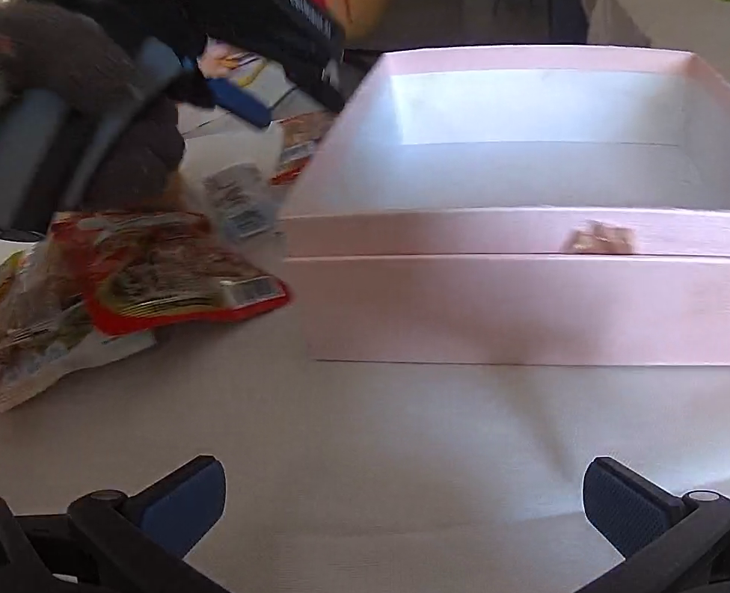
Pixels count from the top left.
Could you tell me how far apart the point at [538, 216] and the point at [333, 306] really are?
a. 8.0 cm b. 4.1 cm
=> a. 8.0 cm
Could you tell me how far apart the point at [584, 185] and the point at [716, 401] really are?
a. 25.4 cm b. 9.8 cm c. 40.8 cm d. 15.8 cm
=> d. 15.8 cm
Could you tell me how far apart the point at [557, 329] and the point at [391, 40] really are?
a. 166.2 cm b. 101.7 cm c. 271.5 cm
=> c. 271.5 cm
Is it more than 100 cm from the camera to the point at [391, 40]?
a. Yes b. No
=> a. Yes
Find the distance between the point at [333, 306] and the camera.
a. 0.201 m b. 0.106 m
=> a. 0.201 m
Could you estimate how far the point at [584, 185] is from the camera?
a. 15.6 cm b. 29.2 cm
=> b. 29.2 cm
